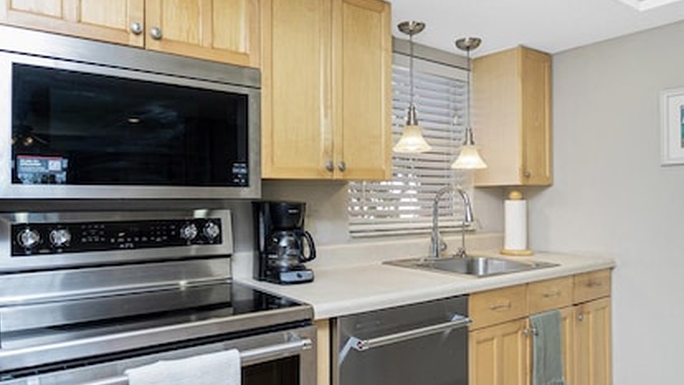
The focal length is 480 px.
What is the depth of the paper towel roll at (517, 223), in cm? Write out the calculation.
Endpoints: (515, 199), (515, 253)
Physical size ≈ 32.9 cm
Size in the image = 253 - 199 = 54 px
Distance = focal length · physical size / size in the image = 480 · 32.9 / 54 = 292.4 cm
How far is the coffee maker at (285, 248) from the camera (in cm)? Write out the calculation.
Endpoints: (285, 201), (285, 285)
Physical size ≈ 32.8 cm
Size in the image = 285 - 201 = 84 px
Distance = focal length · physical size / size in the image = 480 · 32.8 / 84 = 187.4 cm
